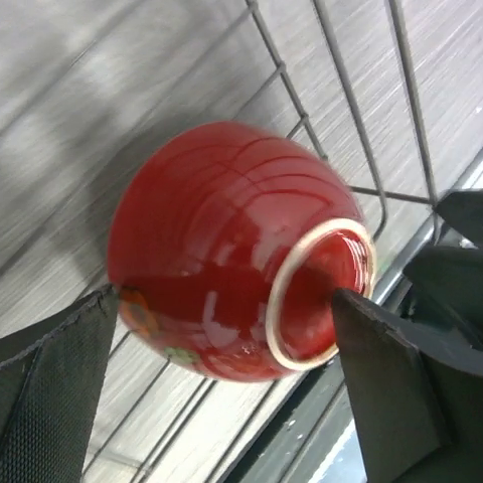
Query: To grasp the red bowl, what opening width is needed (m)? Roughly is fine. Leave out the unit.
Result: 0.09
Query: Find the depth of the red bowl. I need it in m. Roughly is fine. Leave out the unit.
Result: 0.13
